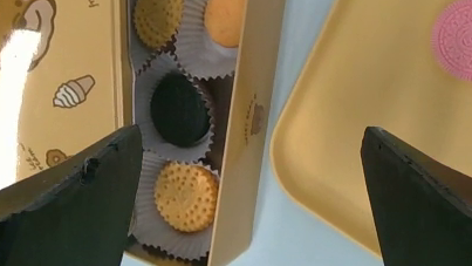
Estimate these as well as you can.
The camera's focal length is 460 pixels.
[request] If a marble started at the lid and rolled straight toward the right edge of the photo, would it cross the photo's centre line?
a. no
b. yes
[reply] b
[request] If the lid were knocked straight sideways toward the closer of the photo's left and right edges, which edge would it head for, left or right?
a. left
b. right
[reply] a
